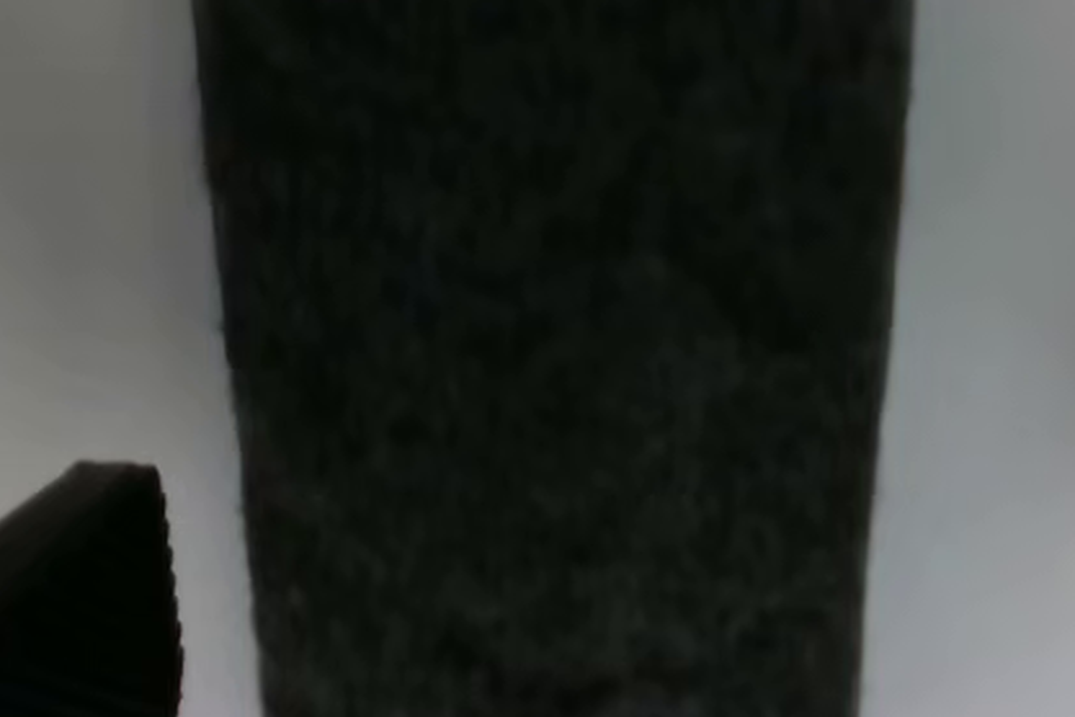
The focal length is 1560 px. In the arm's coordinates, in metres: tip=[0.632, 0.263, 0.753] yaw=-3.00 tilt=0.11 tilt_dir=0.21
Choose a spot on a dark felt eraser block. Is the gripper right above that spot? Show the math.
Dark felt eraser block: pixel (545, 248)
Going straight down, the gripper lands at: (692, 510)
Gap right in the picture ≈ -0.009 m
Gap up in the picture ≈ 0.027 m
Picture right, in the arm's axes = (cos(yaw), sin(yaw)) = (cos(-3.00), sin(-3.00)) = (-0.990, -0.141)
Picture up, in the arm's axes = (-sin(yaw), cos(yaw)) = (0.141, -0.990)
Move = gap right × picture right + gap up × picture up = -0.009 × (-0.990, -0.141) + 0.027 × (0.141, -0.990) = (0.013, -0.025) m
Goal = tip + move = (0.632, 0.263) + (0.013, -0.025) = (0.645, 0.238) m
Length of the move = √(0.013² + (-0.025)²) = 0.028 m
Lined up (within 0.02 m)? 0.028 ≥ 0.02, so no
